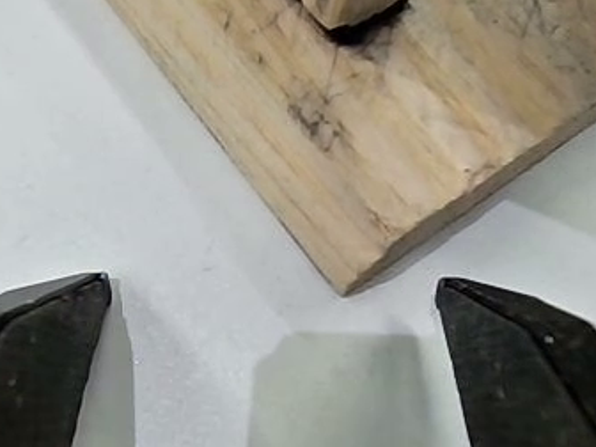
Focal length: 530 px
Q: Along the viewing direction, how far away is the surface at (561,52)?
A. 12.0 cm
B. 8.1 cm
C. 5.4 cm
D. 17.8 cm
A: A
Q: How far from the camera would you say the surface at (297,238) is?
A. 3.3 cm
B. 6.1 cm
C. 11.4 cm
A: C
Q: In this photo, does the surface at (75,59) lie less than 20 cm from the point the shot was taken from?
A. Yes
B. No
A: A
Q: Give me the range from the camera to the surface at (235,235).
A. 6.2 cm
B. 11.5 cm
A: B
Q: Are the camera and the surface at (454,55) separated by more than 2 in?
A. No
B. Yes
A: B
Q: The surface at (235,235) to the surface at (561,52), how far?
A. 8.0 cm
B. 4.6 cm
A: A
